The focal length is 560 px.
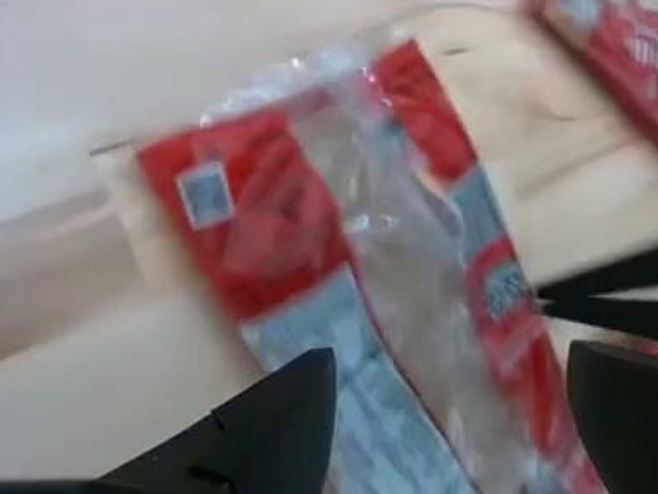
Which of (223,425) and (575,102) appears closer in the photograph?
(223,425)

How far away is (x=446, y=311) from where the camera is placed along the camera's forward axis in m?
0.184

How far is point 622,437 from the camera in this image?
0.076m

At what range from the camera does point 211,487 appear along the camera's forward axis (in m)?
0.061

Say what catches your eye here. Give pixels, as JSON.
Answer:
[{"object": "popcorn bag", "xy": [358, 268]}]

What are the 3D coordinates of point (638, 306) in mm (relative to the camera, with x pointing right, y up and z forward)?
(99, -19, 167)

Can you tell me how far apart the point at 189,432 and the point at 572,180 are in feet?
0.762

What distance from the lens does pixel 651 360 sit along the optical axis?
0.263ft

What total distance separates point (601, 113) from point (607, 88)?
0.040 feet

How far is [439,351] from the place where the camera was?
0.181 meters

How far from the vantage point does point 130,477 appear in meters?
0.064

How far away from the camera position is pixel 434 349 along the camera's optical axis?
18.0 centimetres

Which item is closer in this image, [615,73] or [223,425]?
[223,425]

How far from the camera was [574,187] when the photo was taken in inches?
10.08

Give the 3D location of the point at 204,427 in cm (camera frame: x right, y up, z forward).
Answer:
(-1.6, -2.4, 7.6)

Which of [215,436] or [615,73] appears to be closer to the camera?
[215,436]

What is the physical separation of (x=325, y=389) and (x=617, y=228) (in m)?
0.232

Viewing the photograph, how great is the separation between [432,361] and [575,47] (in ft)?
0.560
